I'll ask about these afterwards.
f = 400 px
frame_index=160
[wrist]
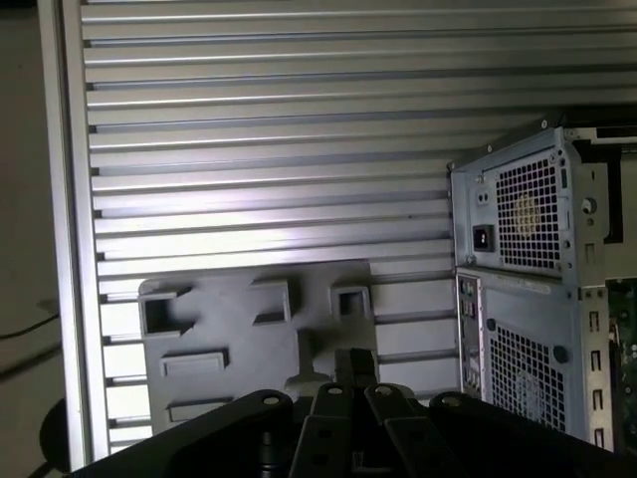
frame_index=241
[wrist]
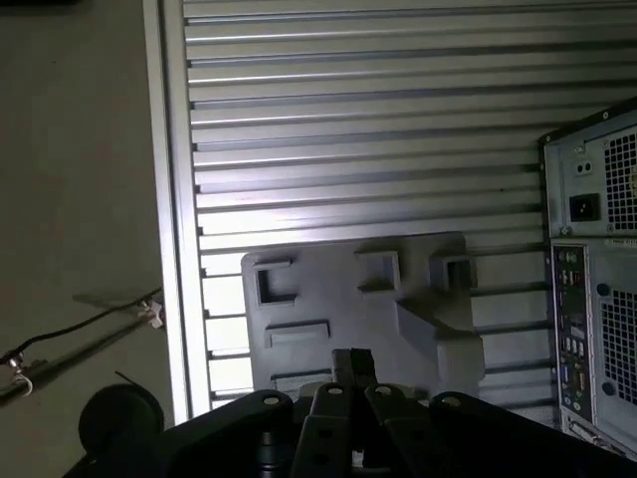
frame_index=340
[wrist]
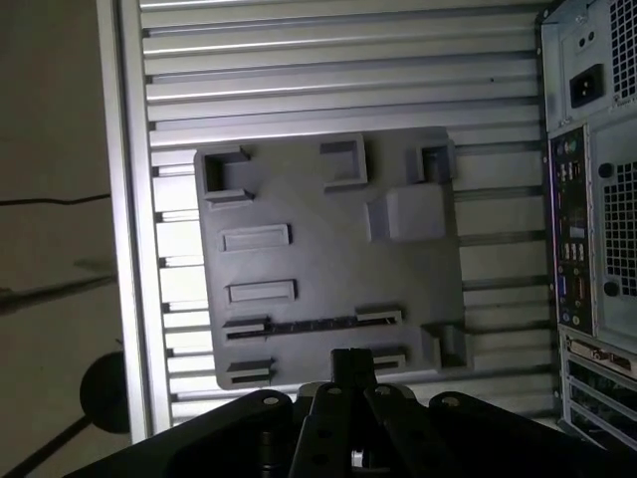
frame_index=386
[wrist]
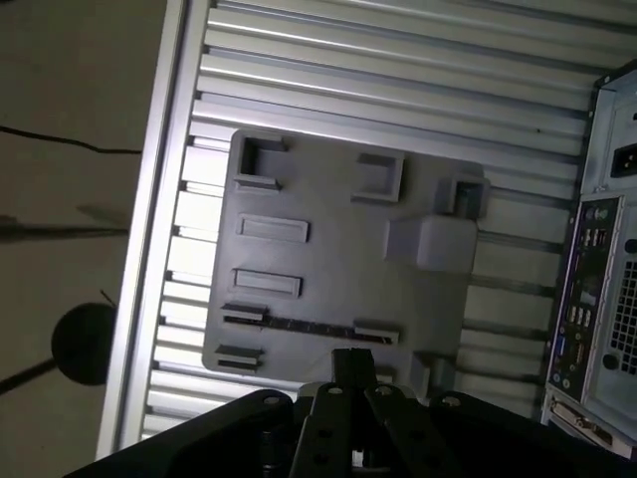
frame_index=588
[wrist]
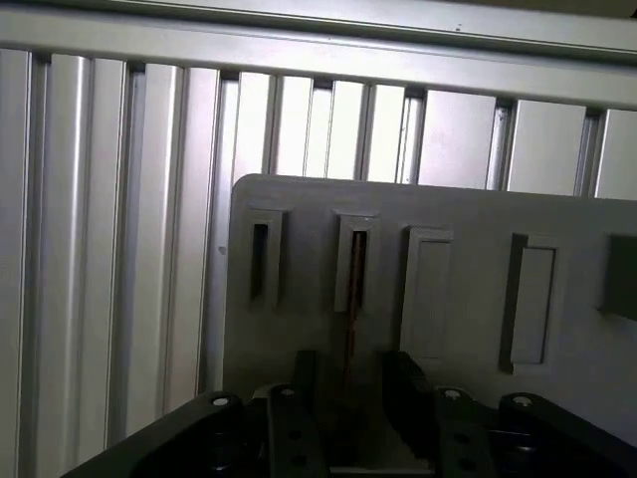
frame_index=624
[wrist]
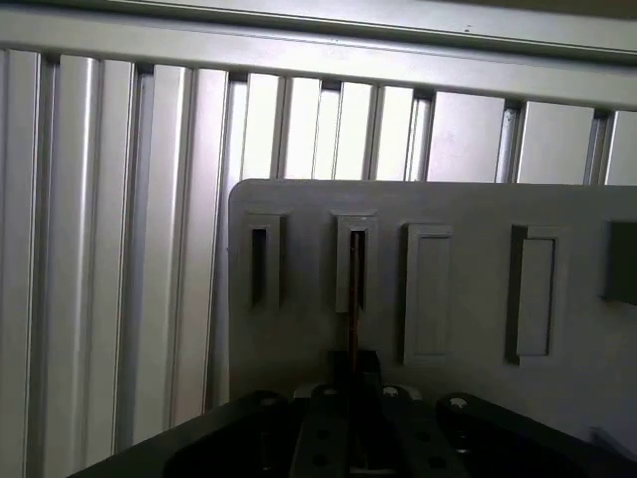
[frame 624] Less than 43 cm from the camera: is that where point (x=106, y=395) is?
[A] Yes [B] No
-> [A]
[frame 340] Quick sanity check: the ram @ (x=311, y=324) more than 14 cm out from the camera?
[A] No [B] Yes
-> [B]
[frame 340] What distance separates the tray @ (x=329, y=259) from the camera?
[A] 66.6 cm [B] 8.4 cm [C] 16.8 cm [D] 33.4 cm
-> [D]
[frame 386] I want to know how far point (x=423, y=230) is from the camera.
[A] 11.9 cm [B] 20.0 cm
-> [B]
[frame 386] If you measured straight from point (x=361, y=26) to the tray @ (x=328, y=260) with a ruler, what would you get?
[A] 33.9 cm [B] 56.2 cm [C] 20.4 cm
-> [C]
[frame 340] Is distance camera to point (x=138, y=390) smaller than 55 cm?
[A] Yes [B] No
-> [A]
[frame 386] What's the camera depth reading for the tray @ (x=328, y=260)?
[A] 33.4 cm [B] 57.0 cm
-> [A]
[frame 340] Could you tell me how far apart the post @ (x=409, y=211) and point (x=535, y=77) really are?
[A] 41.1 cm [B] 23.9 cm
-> [B]
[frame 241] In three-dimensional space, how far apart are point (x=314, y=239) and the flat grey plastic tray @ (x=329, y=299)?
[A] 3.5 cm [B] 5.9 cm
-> [B]
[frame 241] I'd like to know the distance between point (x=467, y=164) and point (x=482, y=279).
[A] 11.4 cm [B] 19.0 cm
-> [A]
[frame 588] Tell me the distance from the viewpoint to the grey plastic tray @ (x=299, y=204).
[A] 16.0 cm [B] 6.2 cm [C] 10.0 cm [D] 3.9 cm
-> [A]
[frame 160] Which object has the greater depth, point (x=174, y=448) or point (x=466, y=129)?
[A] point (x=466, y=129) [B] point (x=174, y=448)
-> [A]
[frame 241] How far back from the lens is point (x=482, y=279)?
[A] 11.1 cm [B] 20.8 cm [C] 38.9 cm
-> [C]
